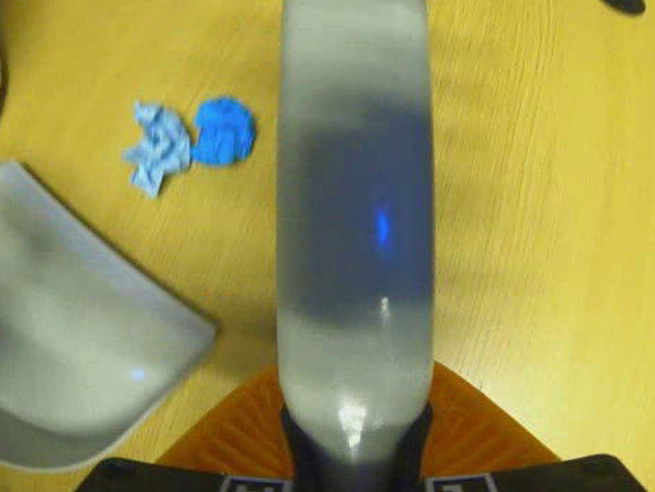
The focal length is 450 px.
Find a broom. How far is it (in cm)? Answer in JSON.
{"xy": [355, 201], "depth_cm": 9.4}
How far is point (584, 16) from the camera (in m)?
0.272
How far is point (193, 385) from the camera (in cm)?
19.8
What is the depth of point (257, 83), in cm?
24.9
